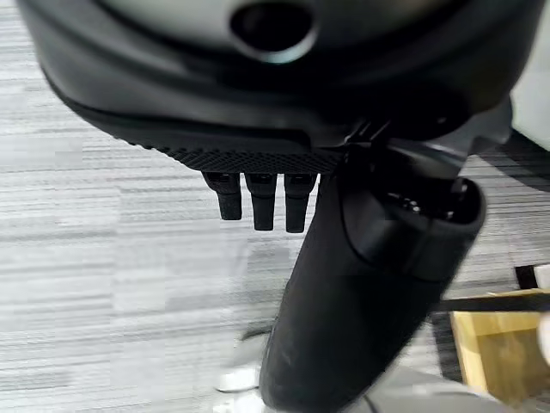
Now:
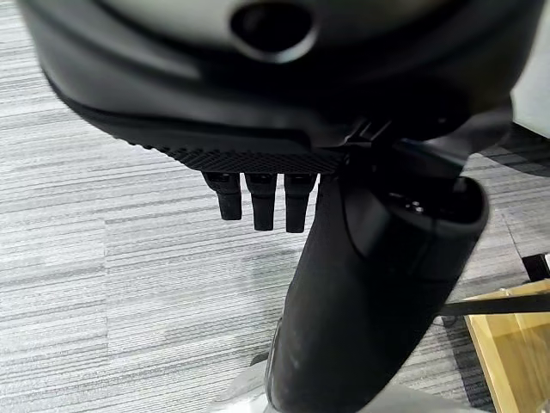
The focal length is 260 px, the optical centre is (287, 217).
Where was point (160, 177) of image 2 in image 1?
hidden
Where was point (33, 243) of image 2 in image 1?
[51, 203]
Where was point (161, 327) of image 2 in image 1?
[166, 294]
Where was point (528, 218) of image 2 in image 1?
[526, 230]
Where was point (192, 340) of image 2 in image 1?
[194, 309]
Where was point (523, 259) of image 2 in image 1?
[516, 268]
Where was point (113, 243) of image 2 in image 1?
[127, 212]
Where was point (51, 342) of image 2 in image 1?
[59, 297]
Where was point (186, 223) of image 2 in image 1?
[197, 199]
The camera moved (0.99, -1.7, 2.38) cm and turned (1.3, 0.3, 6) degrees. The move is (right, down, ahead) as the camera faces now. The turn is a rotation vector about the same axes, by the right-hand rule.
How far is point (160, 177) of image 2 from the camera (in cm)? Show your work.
Match in image 1: hidden, so can't triangulate
Estimated depth ~ 58.0 cm
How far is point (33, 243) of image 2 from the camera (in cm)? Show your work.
Match in image 1: (51, 203)
Lens distortion: small
Without the rotation = (51, 203) rotated by (-1.3, -0.3, -6) degrees = (49, 234)
Disparity in x = 49 - 33 = 16 px
Pixels from centre = 49 - 287 = -238 px
Depth = (focal length * move right - pixels from centre * move ahead) / disparity = (260 * 0.99 - (-238) * 2.38) / 16 = (257.4 - (-566.44)) / 16 = 823.84 / 16 = 51.5 cm
